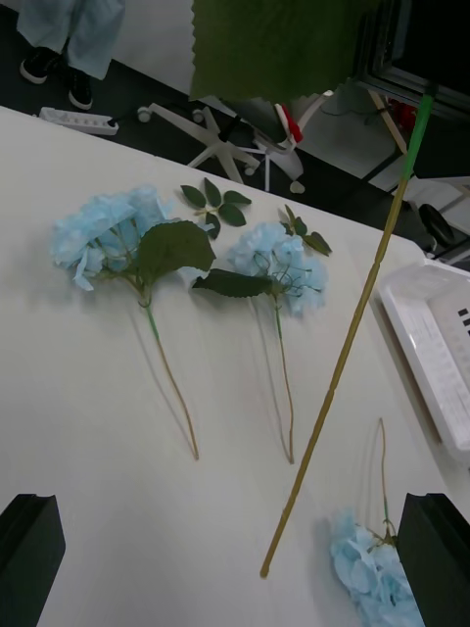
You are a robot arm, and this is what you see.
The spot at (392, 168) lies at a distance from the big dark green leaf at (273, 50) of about 3566 mm.
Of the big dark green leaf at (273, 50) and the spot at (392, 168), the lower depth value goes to the big dark green leaf at (273, 50).
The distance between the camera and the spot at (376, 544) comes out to 445 mm.
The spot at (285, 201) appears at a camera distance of 750 mm.
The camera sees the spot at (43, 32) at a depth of 1475 mm.
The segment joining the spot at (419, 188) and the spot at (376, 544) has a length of 3808 mm.
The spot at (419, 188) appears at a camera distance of 3588 mm.
